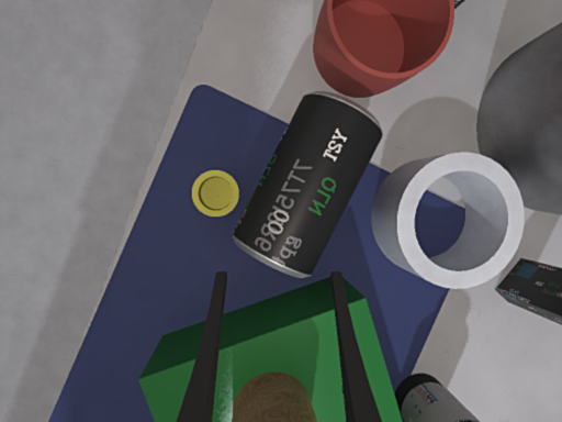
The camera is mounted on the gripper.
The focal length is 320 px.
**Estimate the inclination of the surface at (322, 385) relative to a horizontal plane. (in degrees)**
0

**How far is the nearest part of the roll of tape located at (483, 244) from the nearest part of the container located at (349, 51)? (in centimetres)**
6

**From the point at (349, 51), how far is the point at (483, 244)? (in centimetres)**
19

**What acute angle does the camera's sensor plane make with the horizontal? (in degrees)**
8

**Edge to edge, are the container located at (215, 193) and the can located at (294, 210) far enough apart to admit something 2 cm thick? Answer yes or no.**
no

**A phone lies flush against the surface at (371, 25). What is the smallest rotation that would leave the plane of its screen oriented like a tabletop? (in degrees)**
0

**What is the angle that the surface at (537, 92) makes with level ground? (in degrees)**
88

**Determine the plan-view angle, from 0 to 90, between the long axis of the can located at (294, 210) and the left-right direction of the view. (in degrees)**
63

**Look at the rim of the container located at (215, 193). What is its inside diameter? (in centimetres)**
3

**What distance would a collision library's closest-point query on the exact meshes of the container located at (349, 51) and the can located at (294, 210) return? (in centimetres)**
2

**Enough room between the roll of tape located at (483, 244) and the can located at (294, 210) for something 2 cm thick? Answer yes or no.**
yes

